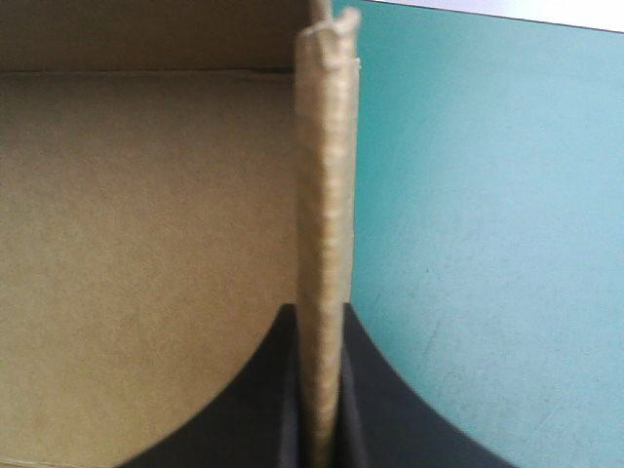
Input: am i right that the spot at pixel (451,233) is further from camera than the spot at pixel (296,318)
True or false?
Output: true
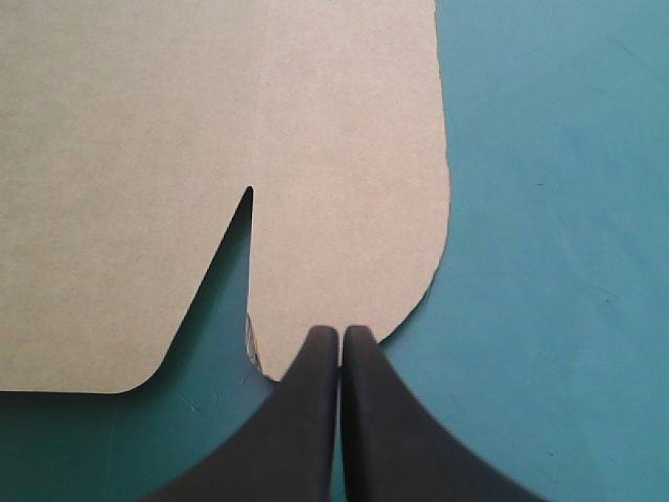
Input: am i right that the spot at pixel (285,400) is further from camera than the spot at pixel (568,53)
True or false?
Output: false
